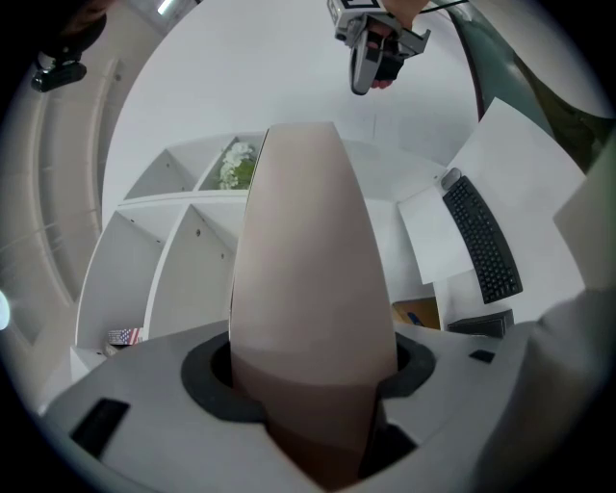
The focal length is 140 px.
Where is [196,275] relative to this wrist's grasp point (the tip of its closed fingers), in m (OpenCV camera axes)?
(-0.252, 0.017, 0.154)

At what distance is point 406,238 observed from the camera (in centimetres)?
70.3

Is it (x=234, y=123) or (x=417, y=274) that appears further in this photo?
(x=417, y=274)

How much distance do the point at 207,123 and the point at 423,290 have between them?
1.544m

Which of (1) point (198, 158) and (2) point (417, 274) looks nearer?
(1) point (198, 158)

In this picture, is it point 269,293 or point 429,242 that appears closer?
point 269,293

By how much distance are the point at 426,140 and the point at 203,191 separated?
3.405ft

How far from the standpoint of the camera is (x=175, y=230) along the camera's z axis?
8.10 inches

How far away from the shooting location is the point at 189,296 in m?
0.235

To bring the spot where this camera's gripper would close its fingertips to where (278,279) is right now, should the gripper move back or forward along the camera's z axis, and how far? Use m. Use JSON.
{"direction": "back", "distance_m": 0.044}

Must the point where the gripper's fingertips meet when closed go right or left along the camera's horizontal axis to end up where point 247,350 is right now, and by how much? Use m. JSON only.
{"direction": "left", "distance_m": 0.035}

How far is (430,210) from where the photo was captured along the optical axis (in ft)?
1.686

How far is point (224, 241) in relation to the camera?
0.364m

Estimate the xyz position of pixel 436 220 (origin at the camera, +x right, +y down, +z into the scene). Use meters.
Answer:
(0.530, -0.099, 0.488)

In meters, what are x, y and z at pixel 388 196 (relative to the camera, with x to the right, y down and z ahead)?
(0.376, -0.223, 0.624)

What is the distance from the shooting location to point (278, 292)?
64 millimetres

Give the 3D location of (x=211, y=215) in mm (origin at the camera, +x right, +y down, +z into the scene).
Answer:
(-207, -60, 269)

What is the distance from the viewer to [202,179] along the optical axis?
26.5cm

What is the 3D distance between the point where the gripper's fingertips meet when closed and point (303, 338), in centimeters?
5.8

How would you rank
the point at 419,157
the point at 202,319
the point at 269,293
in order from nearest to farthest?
the point at 269,293 < the point at 202,319 < the point at 419,157

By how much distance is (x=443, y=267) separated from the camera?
44.6cm

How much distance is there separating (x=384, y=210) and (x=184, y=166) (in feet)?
3.022

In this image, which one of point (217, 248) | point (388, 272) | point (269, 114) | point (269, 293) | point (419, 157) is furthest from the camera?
point (388, 272)

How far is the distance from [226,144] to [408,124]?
81.9cm

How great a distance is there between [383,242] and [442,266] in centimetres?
30.7

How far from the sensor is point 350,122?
1.774 ft

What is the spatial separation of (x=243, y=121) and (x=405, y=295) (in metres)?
1.277
